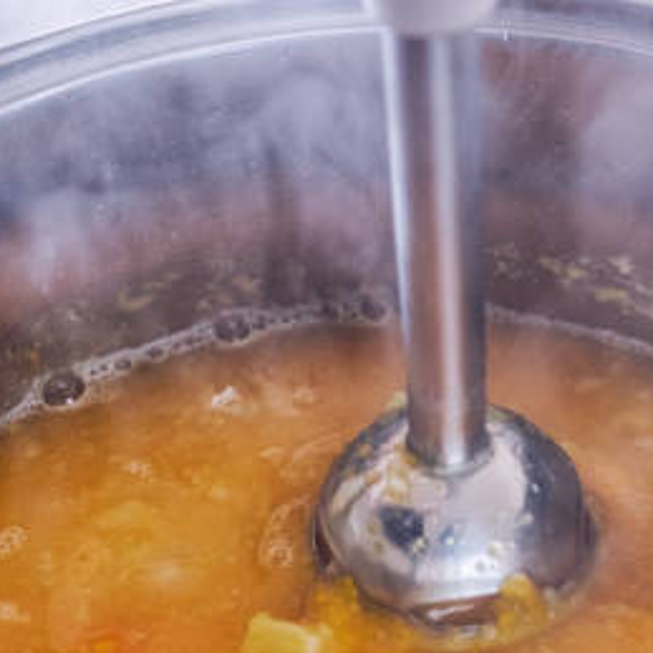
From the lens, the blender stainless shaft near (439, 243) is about 45.5 centimeters away.
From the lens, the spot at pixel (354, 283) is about 62.4 centimeters away.
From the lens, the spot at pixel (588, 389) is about 60.2 centimeters away.
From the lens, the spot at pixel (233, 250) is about 61.1 centimeters away.
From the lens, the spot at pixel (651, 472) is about 57.2 centimeters away.
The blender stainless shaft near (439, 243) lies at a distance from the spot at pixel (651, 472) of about 14.1 centimeters.
